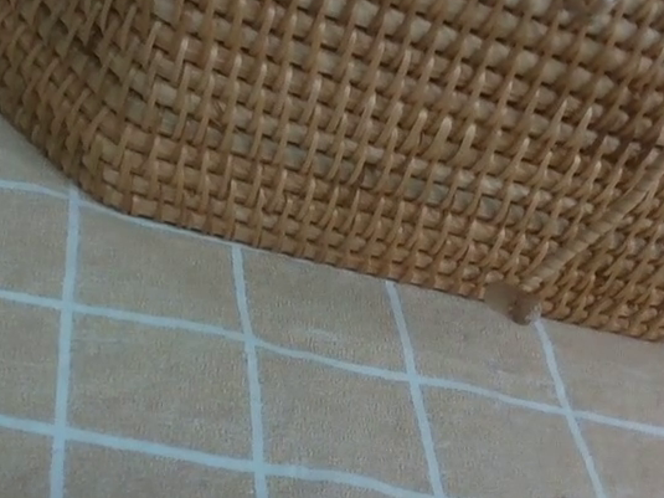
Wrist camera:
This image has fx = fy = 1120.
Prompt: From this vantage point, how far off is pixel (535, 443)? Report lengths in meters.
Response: I'd say 0.32 m.

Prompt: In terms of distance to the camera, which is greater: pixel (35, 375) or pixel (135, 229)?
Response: That's pixel (135, 229).

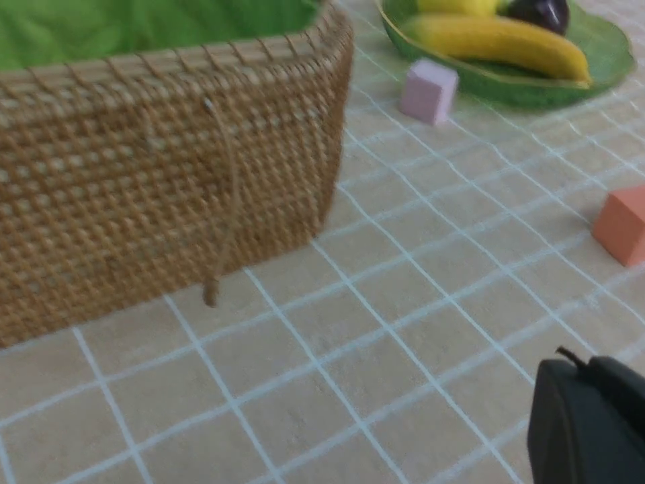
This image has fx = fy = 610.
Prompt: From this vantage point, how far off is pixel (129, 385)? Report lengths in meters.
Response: I'd say 0.31 m.

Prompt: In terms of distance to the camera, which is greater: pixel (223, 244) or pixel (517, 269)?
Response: That's pixel (517, 269).

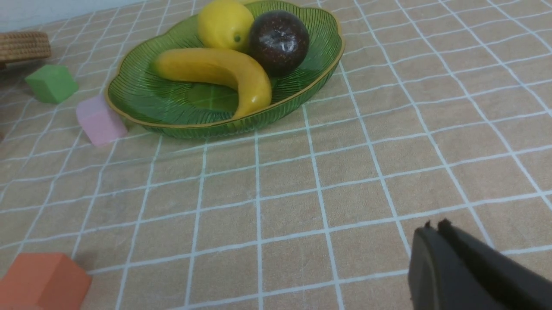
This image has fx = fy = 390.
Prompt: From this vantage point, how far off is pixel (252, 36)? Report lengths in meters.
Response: I'd say 0.39 m.

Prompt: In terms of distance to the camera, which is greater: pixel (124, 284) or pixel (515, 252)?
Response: That's pixel (124, 284).

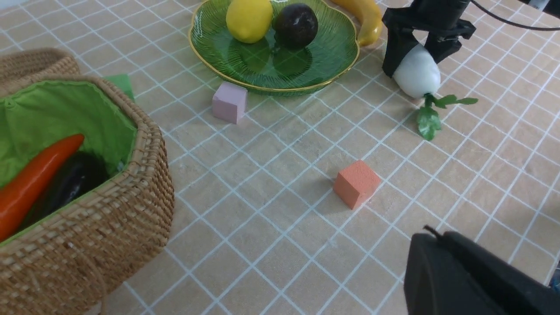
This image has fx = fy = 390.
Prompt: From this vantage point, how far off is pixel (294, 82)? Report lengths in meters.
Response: I'd say 0.58 m.

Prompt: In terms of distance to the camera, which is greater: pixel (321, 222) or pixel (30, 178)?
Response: That's pixel (321, 222).

